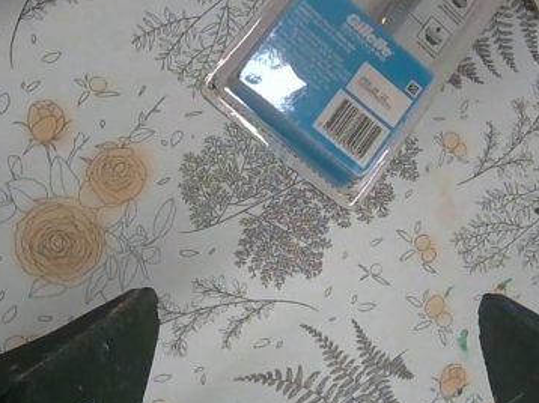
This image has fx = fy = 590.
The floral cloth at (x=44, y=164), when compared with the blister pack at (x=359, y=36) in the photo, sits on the left.
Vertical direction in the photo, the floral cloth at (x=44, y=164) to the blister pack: up.
